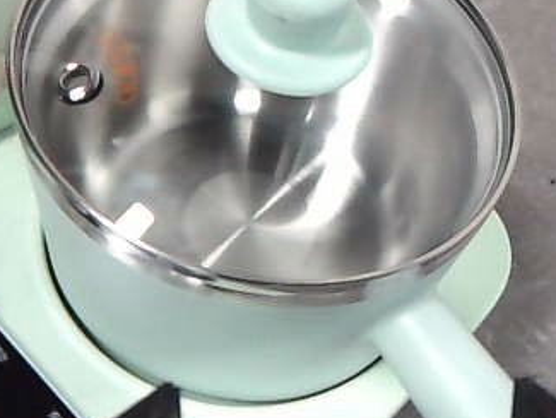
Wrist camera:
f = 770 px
the spot at (x=471, y=122) depth beyond the steamer located at (x=245, y=312): 42 millimetres
the spot at (x=512, y=9) depth estimate: 501 millimetres
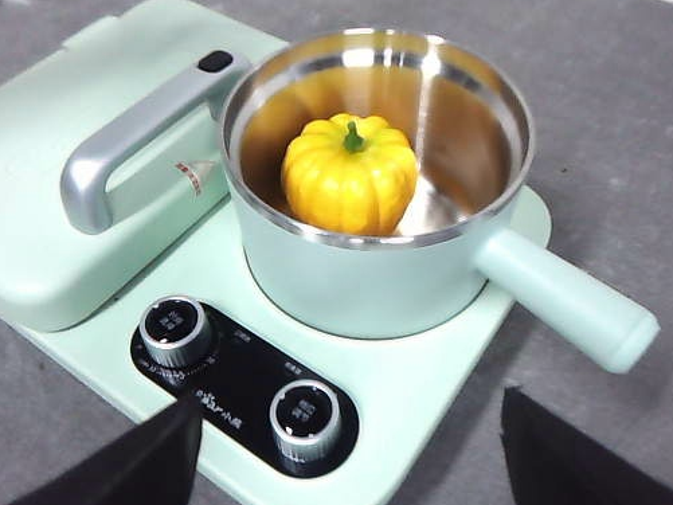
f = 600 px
the spot at (x=454, y=129) depth beyond the spot at (x=609, y=317): 92 millimetres
the pumpkin located at (x=349, y=173) depth estimate: 335 millimetres
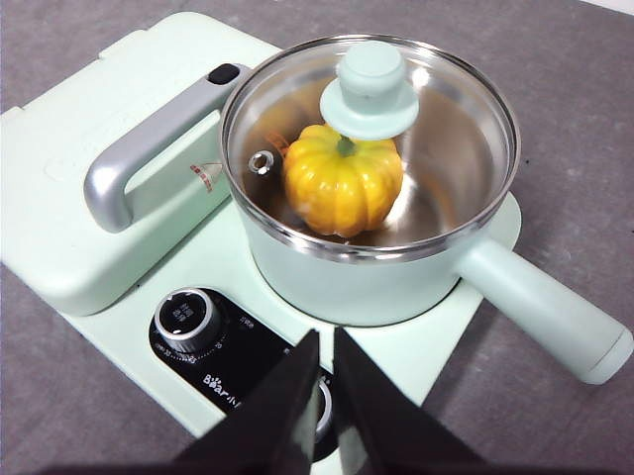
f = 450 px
the pumpkin located at (x=342, y=179) depth estimate: 273 millimetres
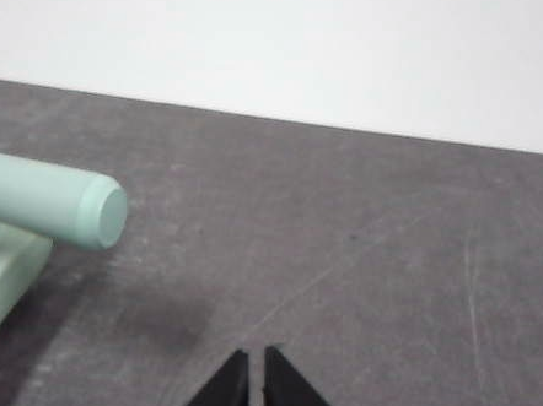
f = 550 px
the spot at (x=12, y=130) depth estimate: 578 millimetres
